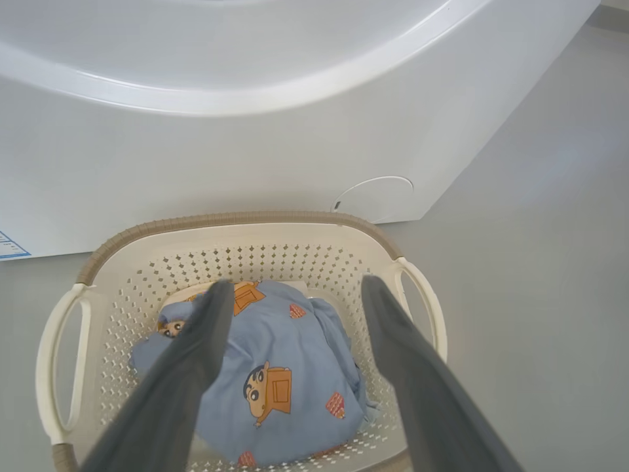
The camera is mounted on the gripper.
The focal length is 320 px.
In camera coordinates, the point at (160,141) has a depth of 25.0cm.
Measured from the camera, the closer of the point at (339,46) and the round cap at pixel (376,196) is the point at (339,46).
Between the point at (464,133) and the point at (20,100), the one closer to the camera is the point at (20,100).
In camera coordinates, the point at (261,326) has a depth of 30.0cm.
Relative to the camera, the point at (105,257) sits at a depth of 25.9cm.
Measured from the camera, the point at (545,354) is 43.4cm away.
